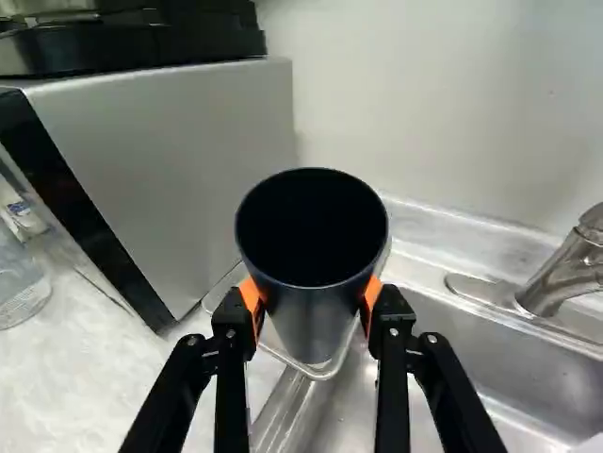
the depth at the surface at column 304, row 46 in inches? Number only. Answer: 15.2
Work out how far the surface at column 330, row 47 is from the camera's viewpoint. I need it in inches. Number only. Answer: 14.6
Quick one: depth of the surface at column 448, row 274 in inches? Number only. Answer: 16.0
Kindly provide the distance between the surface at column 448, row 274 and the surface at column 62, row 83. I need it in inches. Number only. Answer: 20.9
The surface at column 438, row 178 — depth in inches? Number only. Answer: 16.1
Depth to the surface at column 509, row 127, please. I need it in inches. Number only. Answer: 12.7
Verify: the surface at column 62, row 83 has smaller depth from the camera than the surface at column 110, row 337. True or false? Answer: True.
